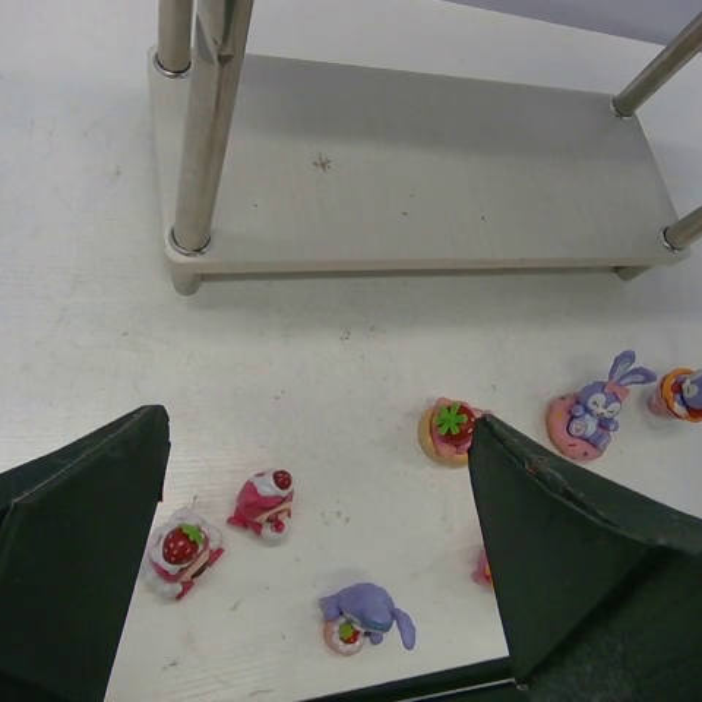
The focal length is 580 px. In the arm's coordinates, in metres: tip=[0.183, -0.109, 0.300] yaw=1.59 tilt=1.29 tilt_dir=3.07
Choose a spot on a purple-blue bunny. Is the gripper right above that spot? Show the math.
Purple-blue bunny: at (366, 606)
Going straight down, the gripper lands at: (213, 525)
Gap right in the image ≈ 0.097 m
Gap up in the image ≈ -0.048 m
Image right, in the arm's axes = (cos(yaw), sin(yaw)) = (cos(1.59), sin(1.59)) = (-0.019, 1.000)
Image up, in the arm's axes = (-sin(yaw), cos(yaw)) = (-1.000, -0.019)
Move = gap right × image right + gap up × image up = 0.097 × (-0.019, 1.000) + (-0.048) × (-1.000, -0.019) = (0.046, 0.098) m
Goal = tip + move = (0.183, -0.109) + (0.046, 0.098) = (0.229, -0.011) m
Distance to move = √(0.046² + 0.098²) = 0.108 m
Lined up (within 0.02 m)? 0.108 ≥ 0.02, so no
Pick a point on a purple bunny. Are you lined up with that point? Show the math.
Purple bunny: at (600, 398)
Going straight down, the gripper lands at: (213, 525)
Gap right in the image ≈ 0.313 m
Gap up in the image ≈ 0.116 m
Image right, in the arm's axes = (cos(yaw), sin(yaw)) = (cos(1.59), sin(1.59)) = (-0.019, 1.000)
Image up, in the arm's axes = (-sin(yaw), cos(yaw)) = (-1.000, -0.019)
Move = gap right × image right + gap up × image up = 0.313 × (-0.019, 1.000) + 0.116 × (-1.000, -0.019) = (-0.122, 0.311) m
Goal = tip + move = (0.183, -0.109) + (-0.122, 0.311) = (0.061, 0.202) m
Distance to move = √((-0.122)² + 0.311²) = 0.334 m
Lined up (within 0.02 m)? 0.334 ≥ 0.02, so no
